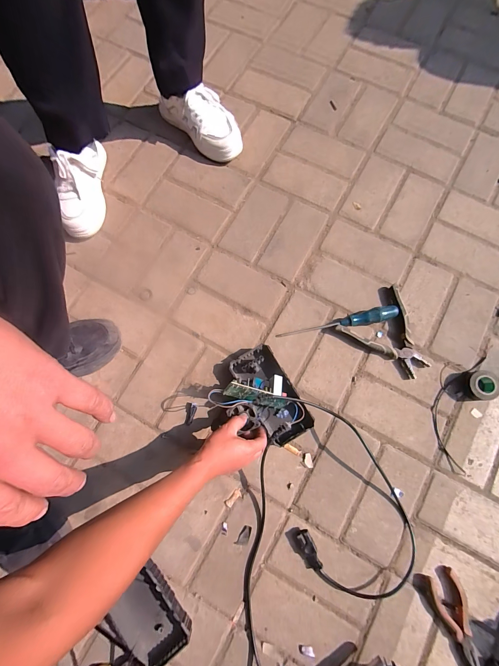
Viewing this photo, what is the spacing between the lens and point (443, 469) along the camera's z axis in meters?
0.501

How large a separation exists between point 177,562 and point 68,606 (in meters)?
0.279

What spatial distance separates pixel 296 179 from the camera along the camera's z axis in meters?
0.699

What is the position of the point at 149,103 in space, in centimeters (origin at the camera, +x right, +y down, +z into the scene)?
(-25.7, -58.2, 78.9)

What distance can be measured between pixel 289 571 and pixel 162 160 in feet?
2.997

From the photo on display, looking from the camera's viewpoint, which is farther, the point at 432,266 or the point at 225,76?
the point at 225,76

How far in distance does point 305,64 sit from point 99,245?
0.713 meters

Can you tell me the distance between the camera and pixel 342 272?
0.629 meters

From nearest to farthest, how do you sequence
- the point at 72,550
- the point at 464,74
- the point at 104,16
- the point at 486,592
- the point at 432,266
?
the point at 72,550
the point at 486,592
the point at 432,266
the point at 464,74
the point at 104,16

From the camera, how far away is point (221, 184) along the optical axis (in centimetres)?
69.4

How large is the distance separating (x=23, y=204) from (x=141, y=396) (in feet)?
1.282

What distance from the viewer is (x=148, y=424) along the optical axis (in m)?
0.536

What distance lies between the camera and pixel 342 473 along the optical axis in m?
0.498

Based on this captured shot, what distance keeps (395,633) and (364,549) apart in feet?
0.423

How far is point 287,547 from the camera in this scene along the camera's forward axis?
466 mm

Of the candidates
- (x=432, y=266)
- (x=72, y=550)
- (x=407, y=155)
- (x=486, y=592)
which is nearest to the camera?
(x=72, y=550)

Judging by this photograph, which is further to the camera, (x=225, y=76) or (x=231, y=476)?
(x=225, y=76)

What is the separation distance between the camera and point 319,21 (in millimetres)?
871

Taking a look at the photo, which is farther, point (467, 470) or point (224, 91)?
point (224, 91)

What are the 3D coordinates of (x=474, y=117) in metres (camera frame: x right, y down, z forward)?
(0.549, -0.514, 0.742)

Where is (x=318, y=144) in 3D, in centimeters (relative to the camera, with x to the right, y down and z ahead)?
(16.7, -44.8, 73.2)

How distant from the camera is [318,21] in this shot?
2.860 ft

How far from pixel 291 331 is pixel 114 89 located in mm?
798
